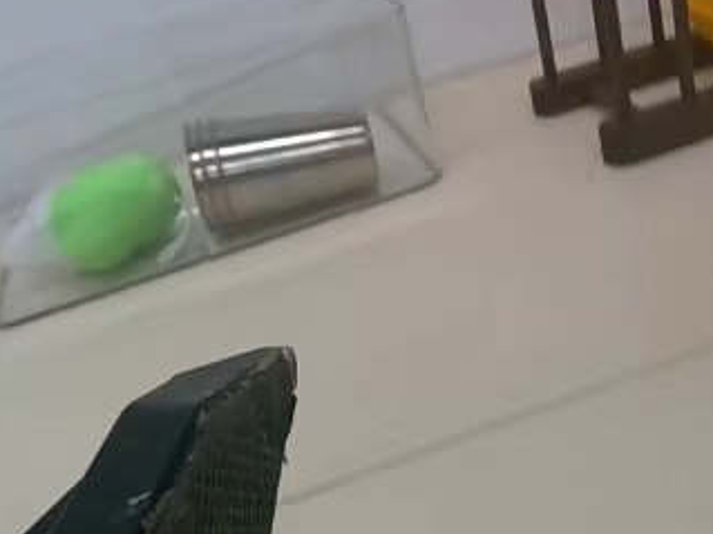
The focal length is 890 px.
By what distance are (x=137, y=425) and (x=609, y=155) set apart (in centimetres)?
38.6

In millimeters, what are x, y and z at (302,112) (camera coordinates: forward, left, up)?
(464, 26, 79)

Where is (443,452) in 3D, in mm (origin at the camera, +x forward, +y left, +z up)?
(276, -28, -59)

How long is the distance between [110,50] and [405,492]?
1.358 feet

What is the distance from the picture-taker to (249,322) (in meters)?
0.390

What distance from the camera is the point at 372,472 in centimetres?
27.7

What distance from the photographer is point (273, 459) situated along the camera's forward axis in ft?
0.329

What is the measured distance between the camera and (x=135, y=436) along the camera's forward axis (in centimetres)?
7.7

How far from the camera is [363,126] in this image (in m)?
0.455

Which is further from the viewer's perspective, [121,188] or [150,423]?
[121,188]

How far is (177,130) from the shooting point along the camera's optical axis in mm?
463

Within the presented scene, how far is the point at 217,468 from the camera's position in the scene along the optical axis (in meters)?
0.080

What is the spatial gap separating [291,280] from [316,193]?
0.062m

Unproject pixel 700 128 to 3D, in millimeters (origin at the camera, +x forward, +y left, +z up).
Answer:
(424, -173, 70)

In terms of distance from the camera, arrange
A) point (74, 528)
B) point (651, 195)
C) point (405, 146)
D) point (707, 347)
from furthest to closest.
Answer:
point (405, 146)
point (651, 195)
point (707, 347)
point (74, 528)

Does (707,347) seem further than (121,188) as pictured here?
No

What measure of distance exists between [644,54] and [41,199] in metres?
0.341

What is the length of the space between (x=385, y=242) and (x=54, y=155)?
0.538 ft

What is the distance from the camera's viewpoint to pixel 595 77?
505mm

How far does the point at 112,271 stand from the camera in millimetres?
462

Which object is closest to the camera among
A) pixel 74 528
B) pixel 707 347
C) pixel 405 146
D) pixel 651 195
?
pixel 74 528

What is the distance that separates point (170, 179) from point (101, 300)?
69mm
